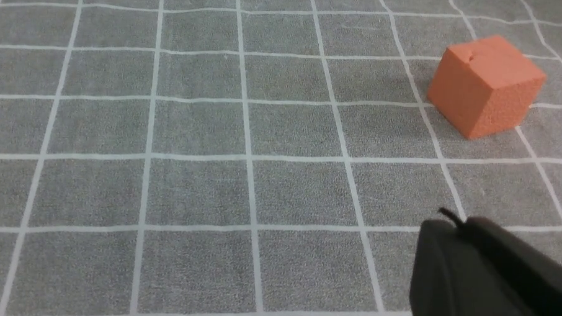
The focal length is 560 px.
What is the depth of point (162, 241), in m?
0.23
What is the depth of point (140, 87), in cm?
29.4
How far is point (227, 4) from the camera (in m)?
0.36
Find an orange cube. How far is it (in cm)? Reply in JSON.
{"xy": [486, 85], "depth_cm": 26.6}
